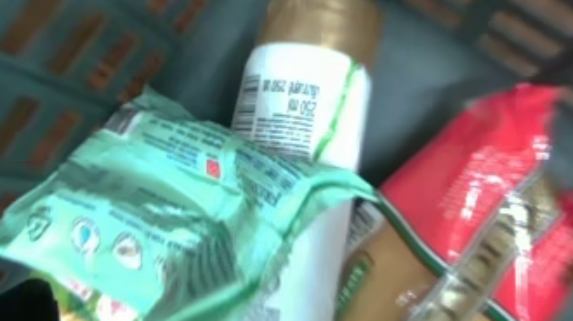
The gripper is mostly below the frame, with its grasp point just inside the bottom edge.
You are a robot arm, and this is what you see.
The left-right offset of the crinkled wipes packet located at (165,217) with respect to the end effector is 4.5cm to the left.
Along where the gripper points, the separation between its tips and the crinkled wipes packet located at (165,217) is 6.2cm.
